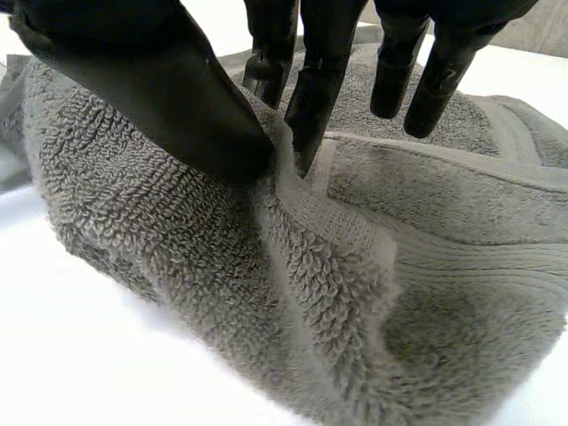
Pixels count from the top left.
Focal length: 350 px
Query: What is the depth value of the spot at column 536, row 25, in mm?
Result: roughly 580 mm
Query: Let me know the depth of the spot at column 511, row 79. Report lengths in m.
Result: roughly 0.486 m
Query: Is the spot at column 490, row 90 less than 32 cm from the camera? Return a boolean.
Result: false
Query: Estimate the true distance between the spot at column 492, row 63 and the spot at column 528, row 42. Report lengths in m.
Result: roughly 0.117 m
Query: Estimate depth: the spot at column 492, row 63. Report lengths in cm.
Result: roughly 54.9 cm
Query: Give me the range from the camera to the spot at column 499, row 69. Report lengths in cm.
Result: roughly 52.3 cm
